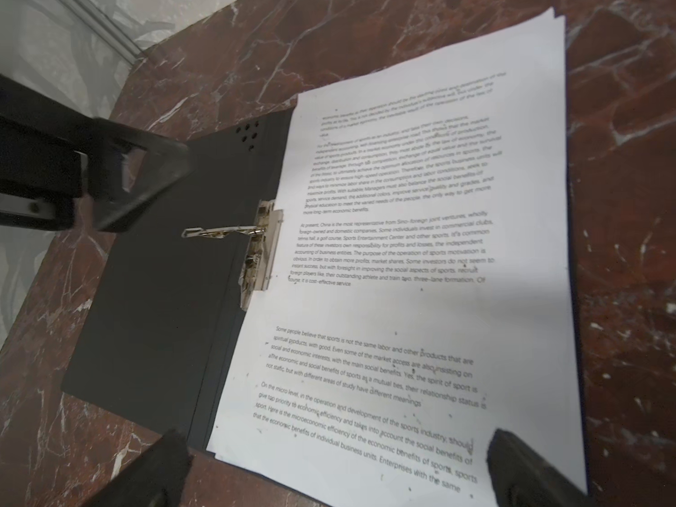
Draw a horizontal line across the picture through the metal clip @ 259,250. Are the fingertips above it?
No.
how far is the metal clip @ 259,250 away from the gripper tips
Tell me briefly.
The fingertips are 20.1 centimetres from the metal clip @ 259,250.
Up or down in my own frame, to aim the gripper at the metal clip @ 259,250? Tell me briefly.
Move the gripper down.
